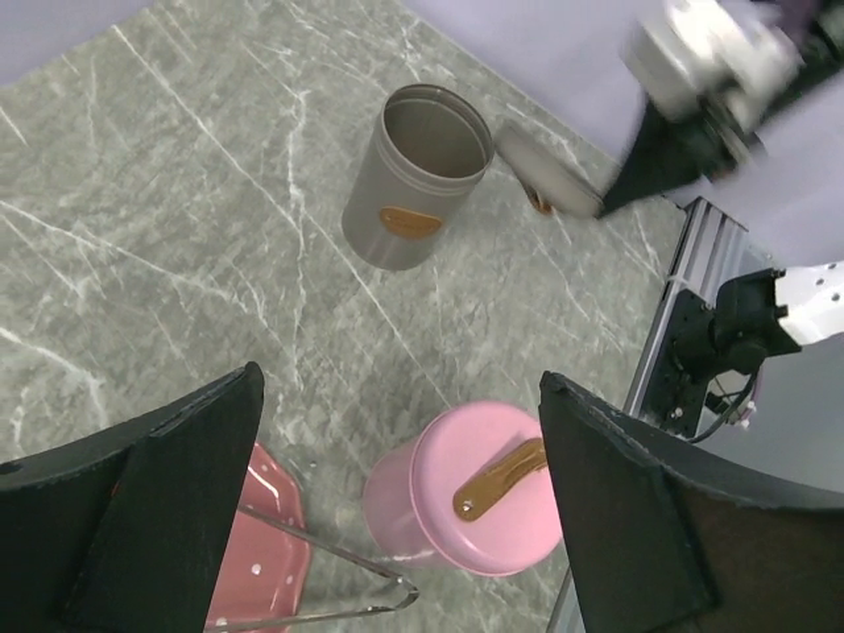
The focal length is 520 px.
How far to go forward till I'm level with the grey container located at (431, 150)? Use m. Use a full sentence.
The fingertips would come level with the grey container located at (431, 150) after a forward move of 0.371 m.
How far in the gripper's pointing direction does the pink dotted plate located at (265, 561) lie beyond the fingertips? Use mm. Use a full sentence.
Counting only the direction the gripper points, the pink dotted plate located at (265, 561) is ahead of the jaw tips by 25 mm.
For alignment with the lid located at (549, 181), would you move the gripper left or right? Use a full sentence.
From the hand's current position, the lid located at (549, 181) is to the right.
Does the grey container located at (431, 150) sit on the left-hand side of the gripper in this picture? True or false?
False.
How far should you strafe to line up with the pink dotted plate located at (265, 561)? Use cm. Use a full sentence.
The sideways correction needed to align the end effector with the pink dotted plate located at (265, 561) is 11.4 cm to the left.
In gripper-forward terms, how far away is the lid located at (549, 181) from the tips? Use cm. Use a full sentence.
The along-axis distance from the fingertips to the lid located at (549, 181) works out to 24.4 cm.
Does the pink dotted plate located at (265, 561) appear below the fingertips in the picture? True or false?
True.
